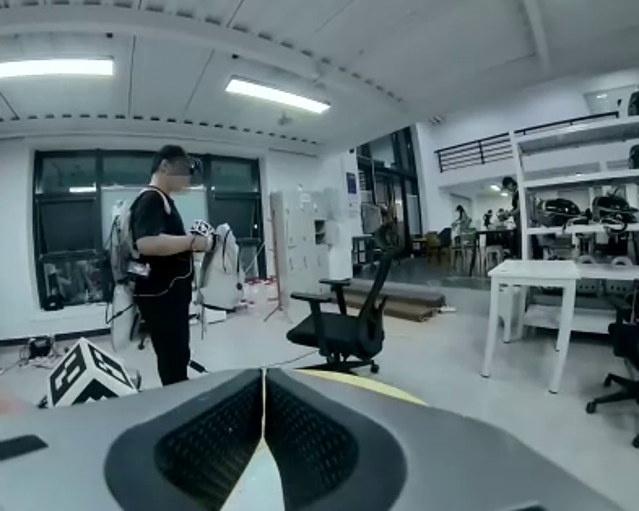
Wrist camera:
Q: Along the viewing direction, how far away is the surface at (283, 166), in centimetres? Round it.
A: 478
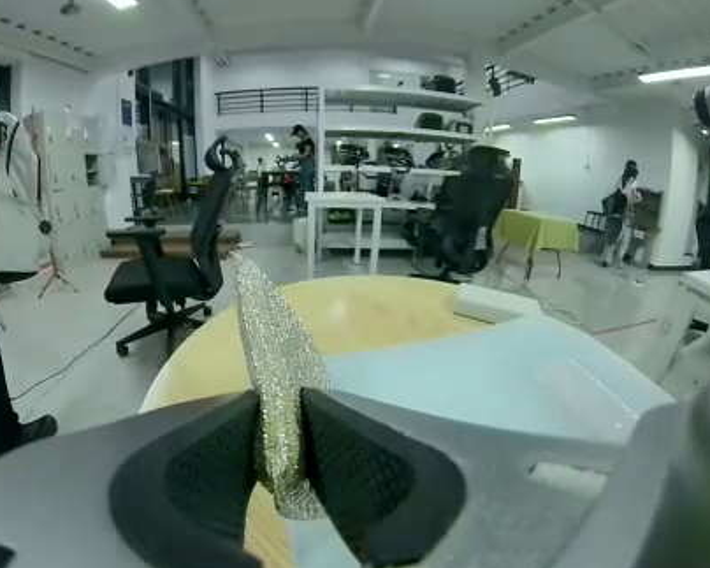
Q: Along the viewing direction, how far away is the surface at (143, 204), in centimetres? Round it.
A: 416
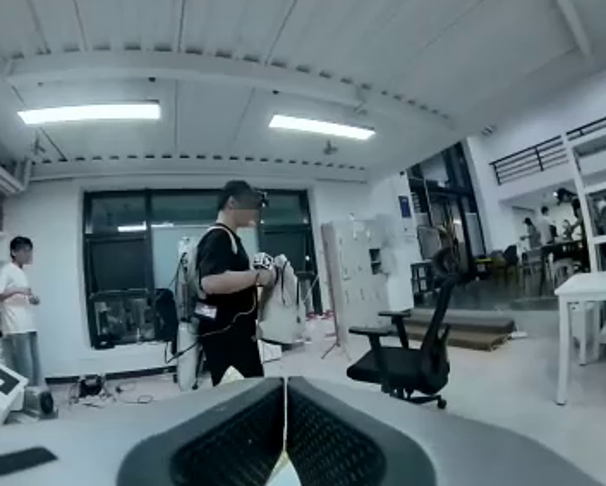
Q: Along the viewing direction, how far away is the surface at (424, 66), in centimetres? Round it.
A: 244
